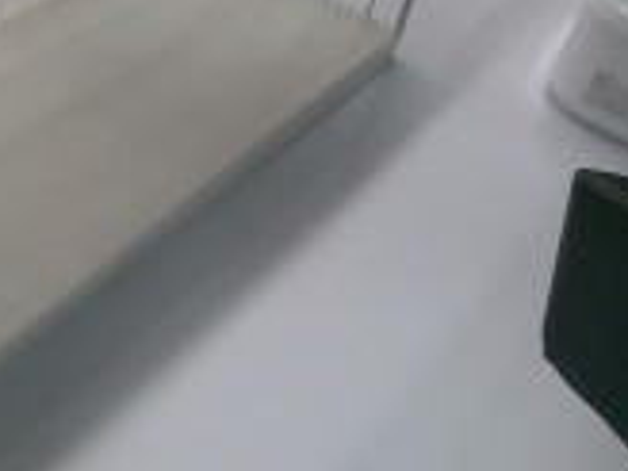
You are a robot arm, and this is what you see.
> When you look at this photo, can you tell me which of the two, the surface at column 281, row 120 or the surface at column 78, row 446, is positioned farther away from the camera that took it?
the surface at column 281, row 120
> The surface at column 224, row 423: more than 20 inches from the lens or not? (yes/no)
no
> The surface at column 78, row 446 from the surface at column 484, row 369, distance? Roughly is fine. Say it as you would aloud.
six inches
